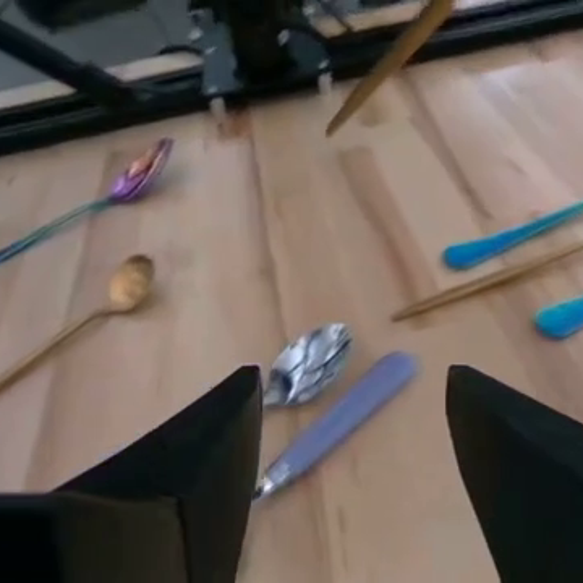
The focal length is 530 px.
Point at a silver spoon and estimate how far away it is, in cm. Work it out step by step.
Pixel: (308, 360)
Opposite edges: (287, 345), (326, 384)
Apparent size = √((326 − 287)² + (384 − 345)²) = 55 px
Physical size ≈ 2.8 cm
Distance = focal length × physical size / apparent size = 530 × 2.8 / 55 = 27.0 cm
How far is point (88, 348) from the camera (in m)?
0.318
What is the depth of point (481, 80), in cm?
49.0
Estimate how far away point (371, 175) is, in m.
0.404
